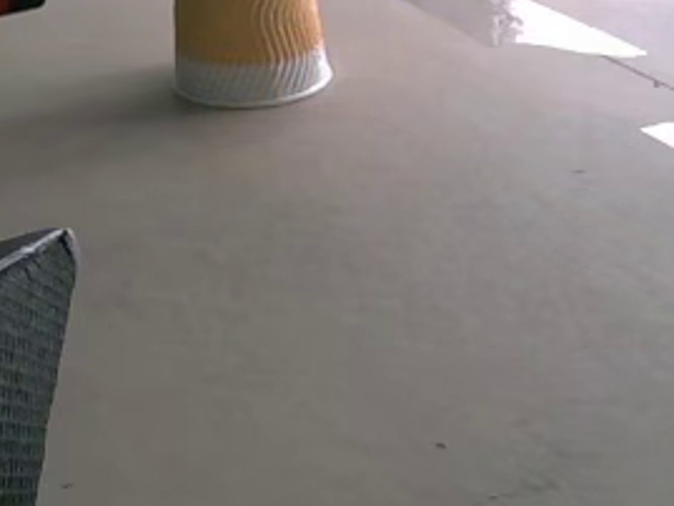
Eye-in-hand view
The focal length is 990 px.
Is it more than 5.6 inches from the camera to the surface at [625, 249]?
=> Yes
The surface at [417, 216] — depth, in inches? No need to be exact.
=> 13 inches
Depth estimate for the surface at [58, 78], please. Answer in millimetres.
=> 477 millimetres
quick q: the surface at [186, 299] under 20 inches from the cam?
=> Yes
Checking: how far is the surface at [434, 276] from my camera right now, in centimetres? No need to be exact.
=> 31 centimetres
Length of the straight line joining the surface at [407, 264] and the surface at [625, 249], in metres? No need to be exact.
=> 0.07 metres
